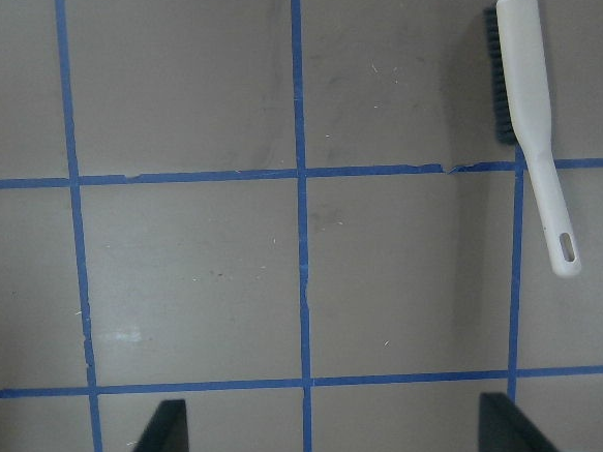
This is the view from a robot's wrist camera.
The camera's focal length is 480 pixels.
Determine whether the surface at [367, 251] is located at a distance greater than 90 centimetres from the camera. (yes/no)

No.

Distance of the surface at [338, 359] from the lens? No need to be exact. Write numbers in words.

Fifty-five centimetres.

Quick sanity check: the surface at [54, 432] more than 40 centimetres out from the camera? (yes/no)

Yes.

I want to know how far the surface at [373, 330] is from the camera. No need to be exact. Write numbers in words.

Fifty-five centimetres.

How far from the camera would you say the surface at [159, 226] is? No need to be exact. Write numbers in words.

Fifty-two centimetres.

Please report the distance between the lens and the surface at [326, 33]. No need to be exact. Write numbers in words.

Fifty centimetres.

